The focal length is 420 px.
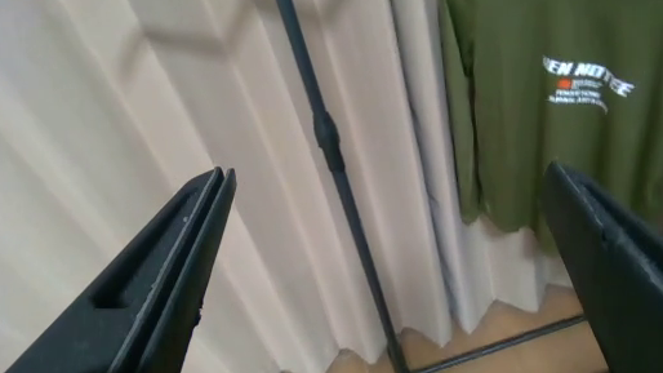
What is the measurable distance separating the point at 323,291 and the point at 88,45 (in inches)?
29.14

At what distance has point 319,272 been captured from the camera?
3.498ft

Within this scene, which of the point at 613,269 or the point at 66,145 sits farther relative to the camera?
the point at 66,145

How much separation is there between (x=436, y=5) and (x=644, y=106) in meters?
0.358

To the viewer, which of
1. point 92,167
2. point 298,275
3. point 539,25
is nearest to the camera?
point 539,25

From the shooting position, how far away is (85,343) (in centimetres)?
9.8

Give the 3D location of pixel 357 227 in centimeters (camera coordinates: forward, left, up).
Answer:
(73.1, -4.6, -7.1)

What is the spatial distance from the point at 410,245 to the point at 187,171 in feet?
1.720

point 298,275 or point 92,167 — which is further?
point 298,275

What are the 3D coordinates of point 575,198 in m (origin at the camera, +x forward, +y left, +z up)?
(0.134, -0.081, -0.004)

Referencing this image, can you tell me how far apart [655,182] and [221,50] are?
0.739 m

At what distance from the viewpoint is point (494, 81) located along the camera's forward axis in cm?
72.2

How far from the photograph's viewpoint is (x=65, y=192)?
81.3cm

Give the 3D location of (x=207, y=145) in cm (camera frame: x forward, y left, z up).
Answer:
(78.1, 22.6, 7.5)

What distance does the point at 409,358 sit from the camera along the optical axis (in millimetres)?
1177

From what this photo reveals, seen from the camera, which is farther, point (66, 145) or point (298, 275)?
point (298, 275)

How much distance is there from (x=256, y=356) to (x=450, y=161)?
76.4 cm

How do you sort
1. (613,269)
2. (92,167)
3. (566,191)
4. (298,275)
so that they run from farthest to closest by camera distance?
(298,275) → (92,167) → (566,191) → (613,269)

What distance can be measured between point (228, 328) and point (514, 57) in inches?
35.55

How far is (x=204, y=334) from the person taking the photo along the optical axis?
1.041 metres

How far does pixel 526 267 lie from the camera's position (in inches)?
41.71

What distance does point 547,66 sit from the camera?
2.103 feet

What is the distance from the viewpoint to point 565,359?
41.01 inches
